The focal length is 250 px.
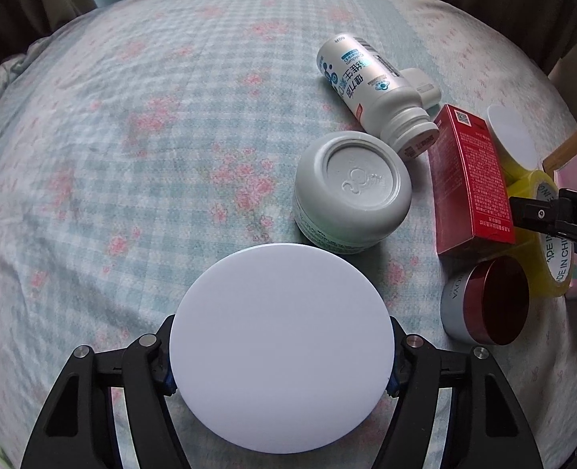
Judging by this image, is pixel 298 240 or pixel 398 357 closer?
pixel 398 357

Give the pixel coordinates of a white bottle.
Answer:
[374,94]

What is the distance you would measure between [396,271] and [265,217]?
0.083m

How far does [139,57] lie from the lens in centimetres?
18.7

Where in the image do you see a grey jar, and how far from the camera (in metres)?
(352, 192), 0.100 metres

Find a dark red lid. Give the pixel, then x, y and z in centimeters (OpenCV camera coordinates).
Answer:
(486, 300), at (10.4, 3.5, 9.5)

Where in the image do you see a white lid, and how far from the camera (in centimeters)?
(281, 347), 6.3 centimeters

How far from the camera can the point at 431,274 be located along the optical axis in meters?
0.134

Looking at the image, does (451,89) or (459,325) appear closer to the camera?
(459,325)

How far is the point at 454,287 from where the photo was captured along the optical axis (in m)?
0.124

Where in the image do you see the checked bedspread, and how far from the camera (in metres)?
(122, 164), 0.148 metres

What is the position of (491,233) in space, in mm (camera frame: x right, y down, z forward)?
(116, 0, 105)

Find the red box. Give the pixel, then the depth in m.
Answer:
(471, 180), 0.116 m

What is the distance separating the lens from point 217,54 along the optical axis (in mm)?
183

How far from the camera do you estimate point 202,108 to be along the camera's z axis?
16.2 cm

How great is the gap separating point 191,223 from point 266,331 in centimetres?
9.4

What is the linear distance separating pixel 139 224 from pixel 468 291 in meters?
0.200

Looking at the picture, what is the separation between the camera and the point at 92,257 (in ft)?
0.412

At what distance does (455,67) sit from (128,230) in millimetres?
384

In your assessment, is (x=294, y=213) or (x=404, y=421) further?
(x=294, y=213)

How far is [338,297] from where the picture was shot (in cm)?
6.9

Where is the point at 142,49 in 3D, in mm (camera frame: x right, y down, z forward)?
(-174, -222, 193)

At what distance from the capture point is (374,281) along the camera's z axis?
131mm
